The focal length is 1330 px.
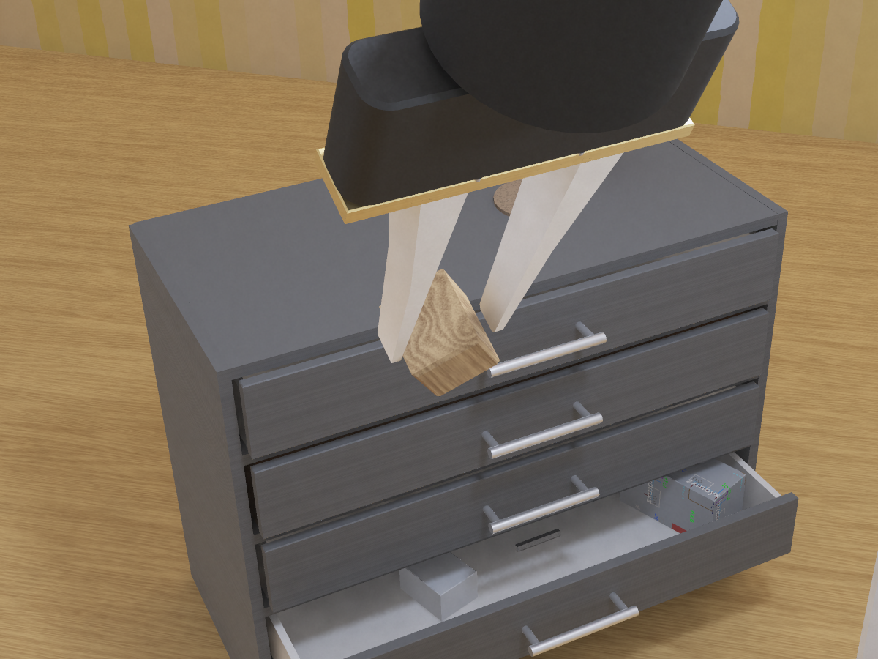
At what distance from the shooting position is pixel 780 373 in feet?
6.515

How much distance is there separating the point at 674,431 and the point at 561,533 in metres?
0.194

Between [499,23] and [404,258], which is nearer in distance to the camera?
[499,23]

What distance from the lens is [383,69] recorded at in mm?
331

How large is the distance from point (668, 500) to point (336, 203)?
1216 millimetres

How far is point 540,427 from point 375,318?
0.763ft

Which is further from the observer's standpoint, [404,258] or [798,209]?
[798,209]

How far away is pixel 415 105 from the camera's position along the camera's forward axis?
328 millimetres

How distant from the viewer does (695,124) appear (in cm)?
272.8

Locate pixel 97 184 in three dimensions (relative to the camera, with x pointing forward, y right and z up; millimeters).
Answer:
(2585, -663, 282)

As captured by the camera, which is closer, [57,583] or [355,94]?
[355,94]

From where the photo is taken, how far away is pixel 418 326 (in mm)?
465

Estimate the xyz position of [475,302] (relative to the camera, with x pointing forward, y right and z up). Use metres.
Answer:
(1.250, 0.035, 0.025)

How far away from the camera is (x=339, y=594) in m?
1.468

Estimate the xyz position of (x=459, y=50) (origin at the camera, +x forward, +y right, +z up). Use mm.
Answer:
(322, 5, 67)

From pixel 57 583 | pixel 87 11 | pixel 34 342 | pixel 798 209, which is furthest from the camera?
pixel 87 11

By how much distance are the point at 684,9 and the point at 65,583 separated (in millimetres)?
1505

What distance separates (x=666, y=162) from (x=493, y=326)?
3.409ft

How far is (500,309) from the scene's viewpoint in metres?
0.470

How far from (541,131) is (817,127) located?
2427 millimetres

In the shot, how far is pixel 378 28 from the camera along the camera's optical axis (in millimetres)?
2865

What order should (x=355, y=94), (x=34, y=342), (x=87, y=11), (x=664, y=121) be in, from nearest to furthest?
1. (x=355, y=94)
2. (x=664, y=121)
3. (x=34, y=342)
4. (x=87, y=11)

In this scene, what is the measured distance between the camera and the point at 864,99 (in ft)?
8.503
